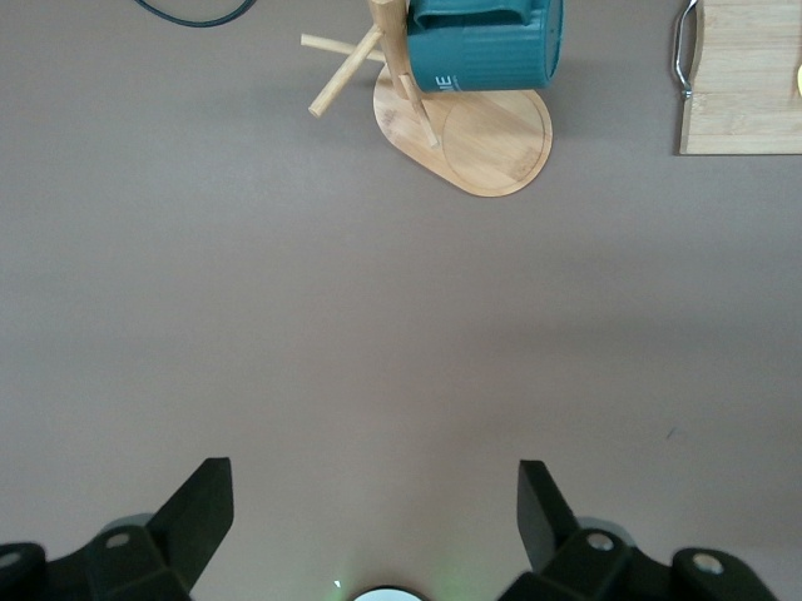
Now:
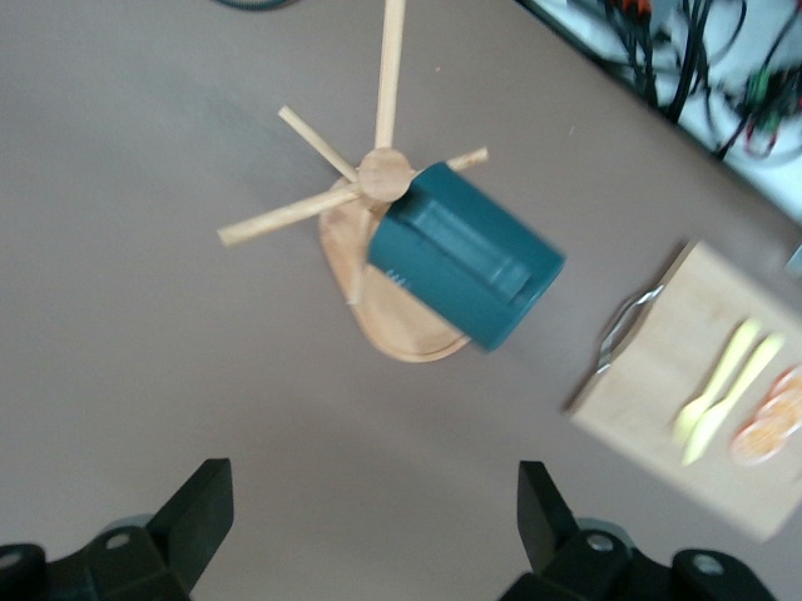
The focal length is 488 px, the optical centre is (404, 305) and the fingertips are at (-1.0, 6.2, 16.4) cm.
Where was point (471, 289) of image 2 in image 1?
[496, 35]
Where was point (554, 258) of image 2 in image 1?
out of view
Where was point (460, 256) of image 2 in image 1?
[469, 10]
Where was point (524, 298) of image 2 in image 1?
[539, 8]
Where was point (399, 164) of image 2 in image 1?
out of view
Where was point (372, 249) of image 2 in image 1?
[414, 72]
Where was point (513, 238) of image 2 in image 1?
out of view
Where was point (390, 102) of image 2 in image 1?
out of view
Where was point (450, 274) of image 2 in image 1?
[475, 38]
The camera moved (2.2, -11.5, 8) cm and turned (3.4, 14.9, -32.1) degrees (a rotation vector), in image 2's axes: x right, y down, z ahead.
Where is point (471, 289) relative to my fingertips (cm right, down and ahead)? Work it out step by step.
Match in image 1: (496, 35)
Lens distortion: small
Corrected for the turn = (496, 35) rotated by (-3.4, -14.9, 32.1) degrees = (486, 132)
Parallax in y = 132 - 289 = -157 px
Pixels from centre = 132 - 305 = -173 px
Depth = (focal length · move down - pixels from centre · move ahead) / parallax = (488 · (-11.5) - (-173) · 8) / (-157) = (-5612 - (-1384)) / (-157) = -4228 / (-157) = 26.9 cm
Right of the camera = (x - centre x) · depth / focal length = (471 - 404) · 26.9 / 488 = 3.7 cm
Down from the camera = (y - centre y) · depth / focal length = (289 - 305) · 26.9 / 488 = -0.9 cm
From the fingertips = (right, down, depth) - fingertips = (3.7, -0.9, 26.9) - (-1.0, 6.2, 16.4) = (4.7, -7.1, 10.5) cm
Would the fingertips close on that exact spot? no
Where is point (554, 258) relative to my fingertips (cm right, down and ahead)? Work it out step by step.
Match in image 1: out of view, so can't triangulate
Depth ≈ 26.6 cm
Right of the camera = (x - centre x) · depth / focal length = (554 - 404) · 26.6 / 488 = 8.2 cm
Down from the camera = (y - centre y) · depth / focal length = (258 - 305) · 26.6 / 488 = -2.6 cm
From the fingertips = (right, down, depth) - fingertips = (8.2, -2.6, 26.6) - (-1.0, 6.2, 16.4) = (9.2, -8.8, 10.2) cm
Would the fingertips close on that exact spot? no
